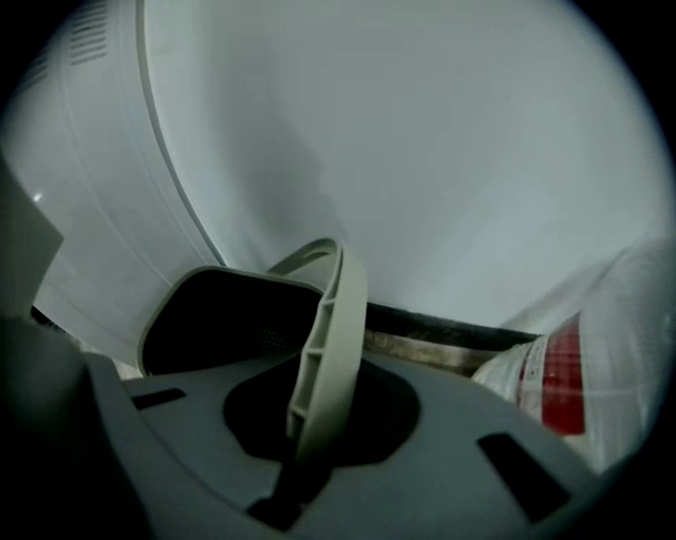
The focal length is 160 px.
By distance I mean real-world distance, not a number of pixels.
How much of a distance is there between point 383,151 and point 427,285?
0.155 meters

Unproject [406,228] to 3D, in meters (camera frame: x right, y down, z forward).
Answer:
(0.067, -0.038, 0.138)

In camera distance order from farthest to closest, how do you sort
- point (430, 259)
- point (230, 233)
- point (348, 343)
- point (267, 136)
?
point (230, 233)
point (430, 259)
point (267, 136)
point (348, 343)

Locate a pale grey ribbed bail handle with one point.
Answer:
(330, 339)

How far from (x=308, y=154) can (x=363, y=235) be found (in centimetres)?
9.1

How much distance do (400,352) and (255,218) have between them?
13.94 inches

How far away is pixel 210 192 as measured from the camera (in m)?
0.171

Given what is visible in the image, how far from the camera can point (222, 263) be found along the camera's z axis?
0.987ft

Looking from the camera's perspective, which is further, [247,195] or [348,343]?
[247,195]

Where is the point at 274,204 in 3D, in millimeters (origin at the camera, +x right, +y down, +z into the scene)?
(-65, -71, 161)

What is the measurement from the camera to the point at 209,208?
0.194 metres

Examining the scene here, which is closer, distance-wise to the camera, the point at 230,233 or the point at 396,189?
the point at 396,189

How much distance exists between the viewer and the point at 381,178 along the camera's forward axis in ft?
0.373

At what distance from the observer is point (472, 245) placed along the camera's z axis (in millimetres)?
124

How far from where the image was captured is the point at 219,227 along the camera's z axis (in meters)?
0.220

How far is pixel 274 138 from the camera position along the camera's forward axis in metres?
0.110

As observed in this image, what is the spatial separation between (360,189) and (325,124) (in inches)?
2.28

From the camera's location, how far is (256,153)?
0.123 meters
